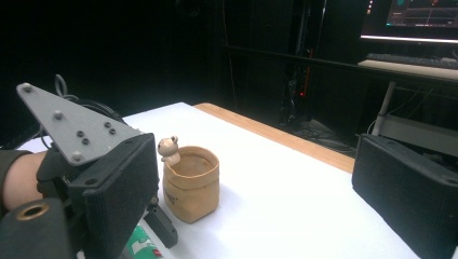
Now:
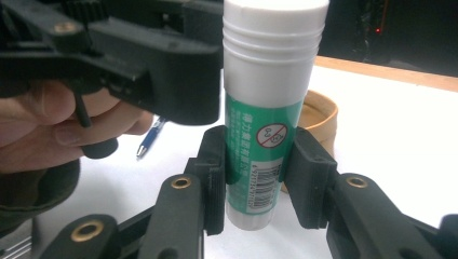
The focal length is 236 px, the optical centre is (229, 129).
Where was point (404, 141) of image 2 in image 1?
[270, 189]
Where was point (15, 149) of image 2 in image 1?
out of view
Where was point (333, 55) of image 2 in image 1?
[264, 110]
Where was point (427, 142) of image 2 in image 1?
[283, 190]
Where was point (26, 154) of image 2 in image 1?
out of view
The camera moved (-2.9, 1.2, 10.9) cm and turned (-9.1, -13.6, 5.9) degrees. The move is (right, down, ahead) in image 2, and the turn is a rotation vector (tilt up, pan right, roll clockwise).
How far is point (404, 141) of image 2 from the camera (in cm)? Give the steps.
Match in image 1: (270, 189)
Lens distortion: small
Corrected for the turn = (270, 189) rotated by (9.1, 13.6, -5.9) degrees = (334, 146)
Shift in x = 334 - 404 = -70 px
Pixels from centre = 334 - 229 = 105 px
Depth = (focal length * move right - pixels from centre * move ahead) / shift = (236 * (-2.9) - 105 * 10.9) / (-70) = (-684.4 - 1144.5) / (-70) = -1828.9 / (-70) = 26.1 cm
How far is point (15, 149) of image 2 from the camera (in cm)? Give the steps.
Match in image 1: out of view, so can't triangulate
Depth by eye: about 13.4 cm
